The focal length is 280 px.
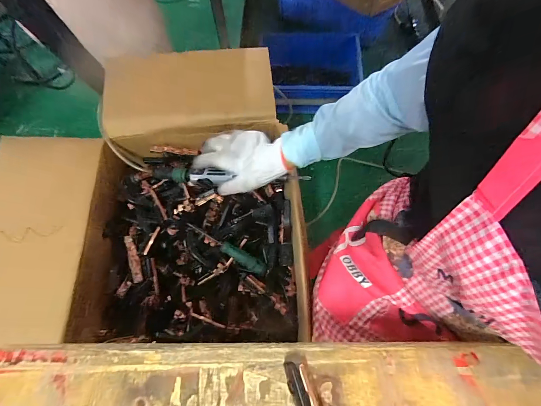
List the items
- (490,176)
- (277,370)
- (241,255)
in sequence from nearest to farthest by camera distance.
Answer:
1. (490,176)
2. (277,370)
3. (241,255)

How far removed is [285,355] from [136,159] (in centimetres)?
49.9

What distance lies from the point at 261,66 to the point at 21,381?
1.965 ft

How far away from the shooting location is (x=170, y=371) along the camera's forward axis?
28.7 centimetres

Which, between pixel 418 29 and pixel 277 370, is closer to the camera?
pixel 277 370

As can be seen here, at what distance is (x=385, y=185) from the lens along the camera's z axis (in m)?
0.467

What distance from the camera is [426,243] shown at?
0.286m

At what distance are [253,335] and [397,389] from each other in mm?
268

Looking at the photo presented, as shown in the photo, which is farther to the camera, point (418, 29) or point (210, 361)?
point (418, 29)

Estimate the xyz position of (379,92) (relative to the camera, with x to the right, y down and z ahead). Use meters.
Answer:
(0.134, -0.136, 0.345)

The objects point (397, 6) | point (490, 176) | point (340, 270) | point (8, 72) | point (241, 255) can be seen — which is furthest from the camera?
point (8, 72)

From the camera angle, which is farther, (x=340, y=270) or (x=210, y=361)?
(x=340, y=270)

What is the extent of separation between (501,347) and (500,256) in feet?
0.497

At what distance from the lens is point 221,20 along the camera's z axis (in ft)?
3.524

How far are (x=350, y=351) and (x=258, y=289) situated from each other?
23.1 centimetres

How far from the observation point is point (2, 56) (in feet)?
4.584

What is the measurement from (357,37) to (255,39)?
2.061 ft

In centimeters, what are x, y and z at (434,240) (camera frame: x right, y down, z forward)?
(15.8, 3.6, 27.0)

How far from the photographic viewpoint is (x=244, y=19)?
1595mm

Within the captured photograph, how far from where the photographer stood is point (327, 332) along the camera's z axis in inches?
15.42

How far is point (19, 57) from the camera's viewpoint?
1375 millimetres

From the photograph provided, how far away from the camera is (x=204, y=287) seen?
57.0 cm

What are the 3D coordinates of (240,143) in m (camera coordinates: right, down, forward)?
(-0.047, -0.093, 0.435)
